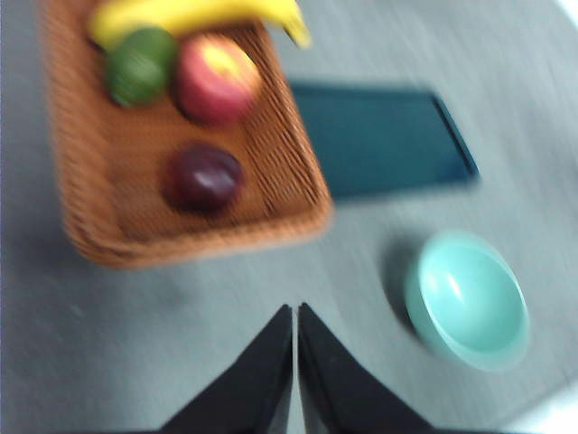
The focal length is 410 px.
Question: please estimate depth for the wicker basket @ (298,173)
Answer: 36.2 centimeters

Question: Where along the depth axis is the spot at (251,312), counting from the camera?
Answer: 34.5 centimeters

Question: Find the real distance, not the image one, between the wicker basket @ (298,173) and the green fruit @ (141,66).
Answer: 15.6 centimeters

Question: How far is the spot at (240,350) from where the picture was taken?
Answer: 32.8 centimeters

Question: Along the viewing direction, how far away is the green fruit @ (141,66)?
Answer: 33.9 centimeters

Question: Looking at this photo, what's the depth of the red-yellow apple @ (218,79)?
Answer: 34.2 centimeters

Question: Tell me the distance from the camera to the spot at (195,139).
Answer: 38.5 centimeters

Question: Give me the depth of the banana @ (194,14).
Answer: 38.3 centimeters

